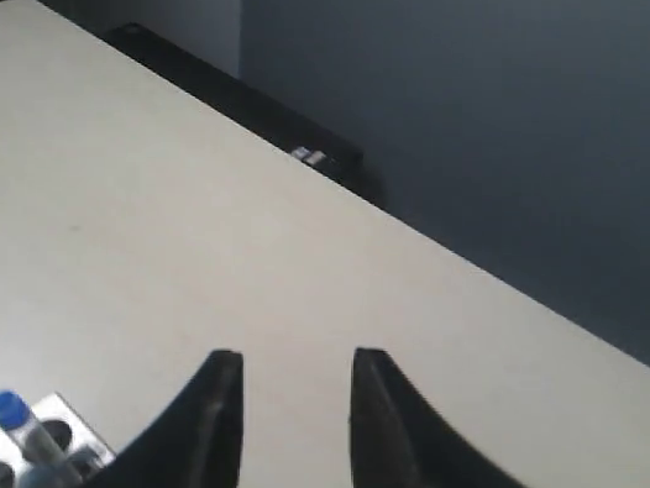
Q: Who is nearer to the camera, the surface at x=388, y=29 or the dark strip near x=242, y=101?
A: I'd say the surface at x=388, y=29.
